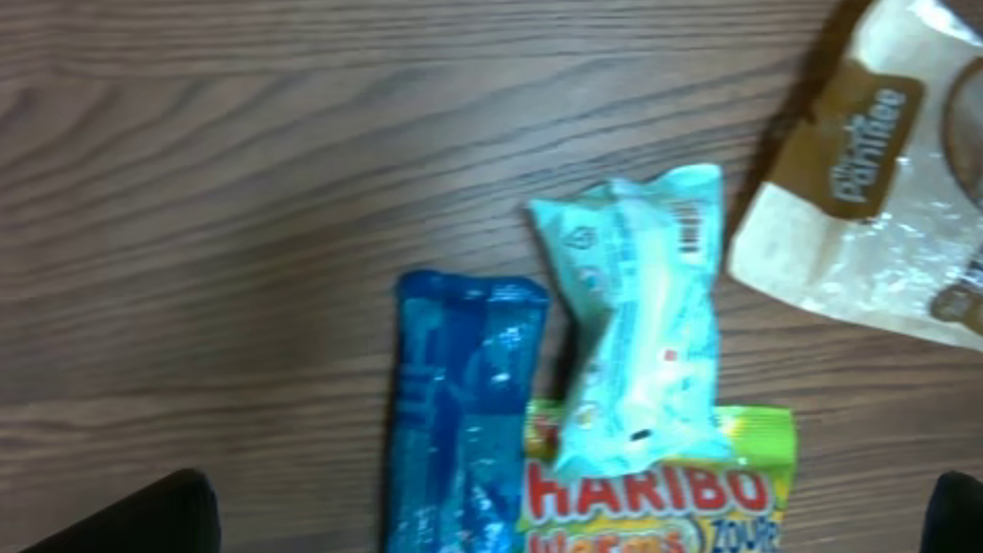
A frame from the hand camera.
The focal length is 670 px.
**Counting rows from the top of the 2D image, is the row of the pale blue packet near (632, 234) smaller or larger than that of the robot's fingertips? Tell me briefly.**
The row number is smaller for the pale blue packet near (632, 234).

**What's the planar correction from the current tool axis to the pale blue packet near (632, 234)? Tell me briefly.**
Shift 2.9 centimetres right and 2.9 centimetres down.

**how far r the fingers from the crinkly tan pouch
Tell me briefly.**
Roughly 27.8 centimetres.

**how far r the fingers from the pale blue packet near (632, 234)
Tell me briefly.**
Roughly 17.6 centimetres.

